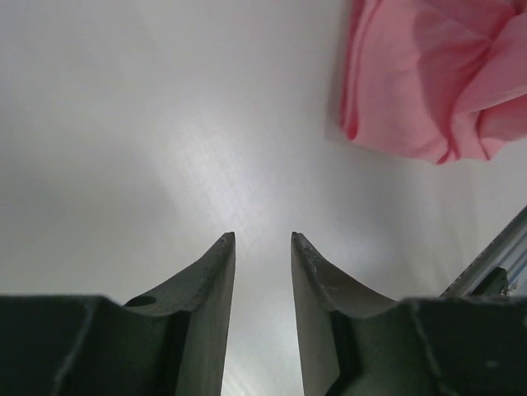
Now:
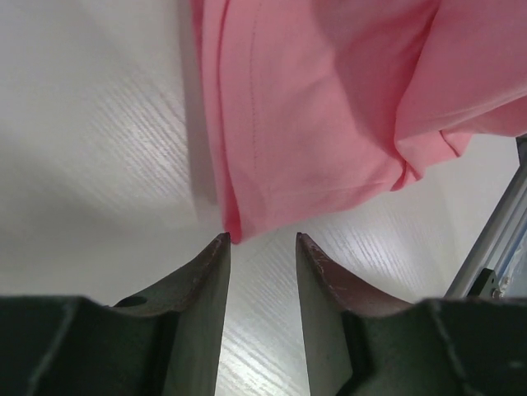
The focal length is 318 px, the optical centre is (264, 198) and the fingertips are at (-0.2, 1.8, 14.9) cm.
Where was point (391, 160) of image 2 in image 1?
[442, 138]
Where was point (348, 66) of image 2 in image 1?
[425, 68]
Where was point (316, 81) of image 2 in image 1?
[406, 70]
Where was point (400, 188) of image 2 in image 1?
[443, 163]
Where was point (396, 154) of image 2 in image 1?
[446, 134]
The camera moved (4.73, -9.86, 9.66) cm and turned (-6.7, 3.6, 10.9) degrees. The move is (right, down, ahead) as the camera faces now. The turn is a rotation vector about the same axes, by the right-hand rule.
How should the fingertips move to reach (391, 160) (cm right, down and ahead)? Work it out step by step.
Same point in image 1: (442, 138)
Lens distortion: small
With the camera's turn undone = (442, 138) rotated by (6.7, -3.6, -10.9) degrees = (404, 70)
Parallax in y = 70 - 160 = -90 px
Pixels from centre = 70 - 198 = -128 px
Depth = (focal length * move down - pixels from centre * move ahead) / parallax = (318 * (-9.86) - (-128) * 9.66) / (-90) = (-3135.48 - (-1236.48)) / (-90) = -1899 / (-90) = 21.1 cm
Right of the camera = (x - centre x) * depth / focal length = (391 - 264) * 21.1 / 318 = 8.4 cm
Down from the camera = (y - centre y) * depth / focal length = (160 - 198) * 21.1 / 318 = -2.5 cm
From the fingertips = (right, down, depth) - fingertips = (8.4, -2.5, 21.1) - (-0.2, 1.8, 14.9) = (8.6, -4.3, 6.2) cm
Between the fingers? no
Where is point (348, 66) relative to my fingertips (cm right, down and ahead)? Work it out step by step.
Same point in image 1: (425, 68)
Lens distortion: small
With the camera's turn undone = (425, 68) rotated by (6.7, -3.6, -10.9) degrees = (378, -1)
Parallax in y = -1 - 66 = -67 px
Pixels from centre = -1 - 198 = -199 px
Depth = (focal length * move down - pixels from centre * move ahead) / parallax = (318 * (-9.86) - (-199) * 9.66) / (-67) = (-3135.48 - (-1922.34)) / (-67) = -1213.14 / (-67) = 18.1 cm
Right of the camera = (x - centre x) * depth / focal length = (348 - 264) * 18.1 / 318 = 4.8 cm
Down from the camera = (y - centre y) * depth / focal length = (66 - 198) * 18.1 / 318 = -7.5 cm
From the fingertips = (right, down, depth) - fingertips = (4.8, -7.5, 18.1) - (-0.2, 1.8, 14.9) = (5.0, -9.3, 3.2) cm
Between the fingers? no
